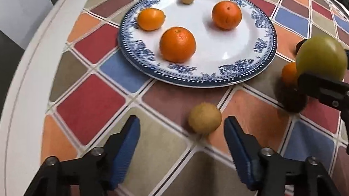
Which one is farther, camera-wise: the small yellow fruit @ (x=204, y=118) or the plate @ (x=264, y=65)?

The more distant is the plate.

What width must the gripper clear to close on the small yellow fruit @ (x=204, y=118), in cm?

About 3cm across.

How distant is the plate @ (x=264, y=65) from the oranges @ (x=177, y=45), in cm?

roughly 10cm

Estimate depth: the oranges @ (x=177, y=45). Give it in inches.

7in.

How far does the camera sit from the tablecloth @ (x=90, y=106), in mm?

Its depth is about 161mm.

